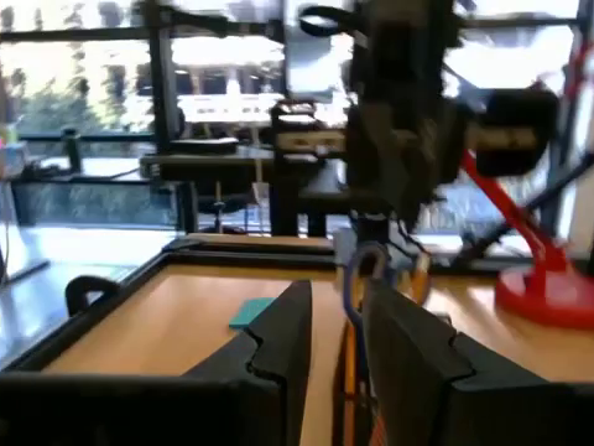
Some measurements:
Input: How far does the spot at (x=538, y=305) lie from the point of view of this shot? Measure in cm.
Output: approximately 50.7 cm
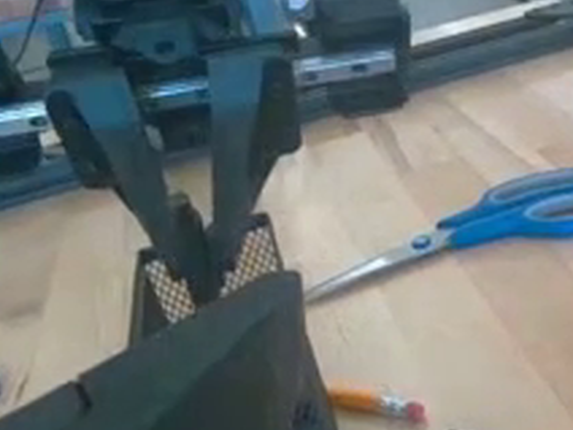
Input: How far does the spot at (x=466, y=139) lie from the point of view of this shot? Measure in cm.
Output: approximately 65.8 cm
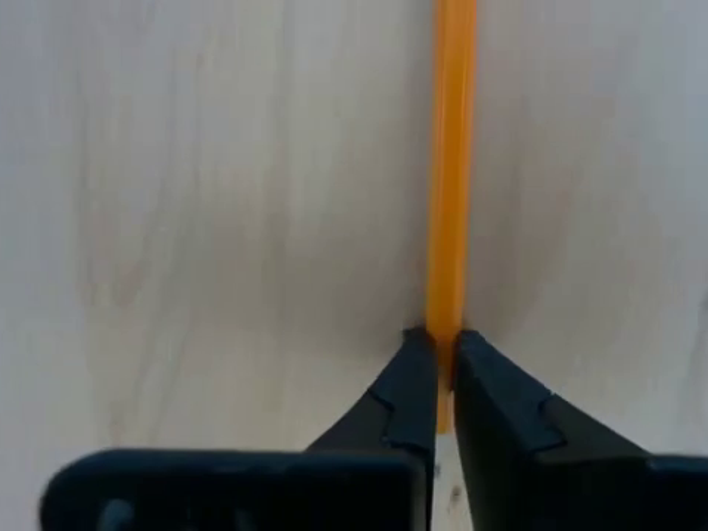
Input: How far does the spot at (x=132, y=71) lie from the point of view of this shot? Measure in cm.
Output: approximately 9.2 cm
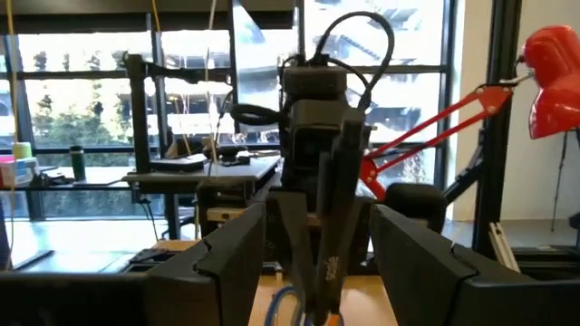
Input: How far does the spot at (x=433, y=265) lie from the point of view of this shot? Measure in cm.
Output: approximately 6.6 cm
